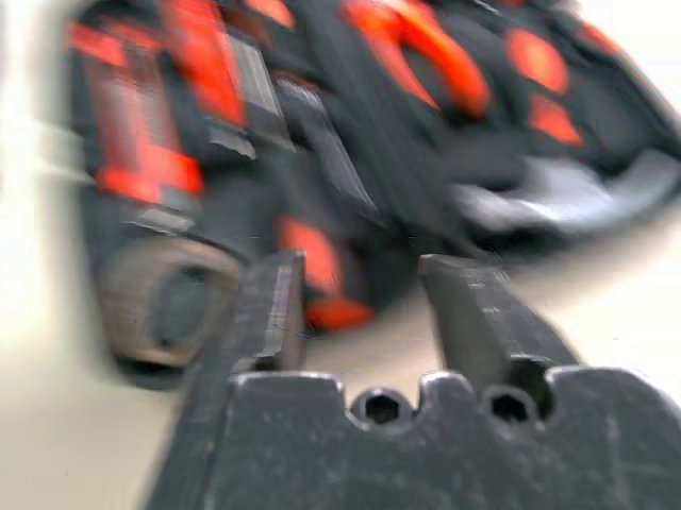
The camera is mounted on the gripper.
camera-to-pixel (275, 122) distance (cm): 21
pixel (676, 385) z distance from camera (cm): 18
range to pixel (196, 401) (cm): 7
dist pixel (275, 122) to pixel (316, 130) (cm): 2
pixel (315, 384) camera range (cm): 6
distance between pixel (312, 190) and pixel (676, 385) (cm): 18
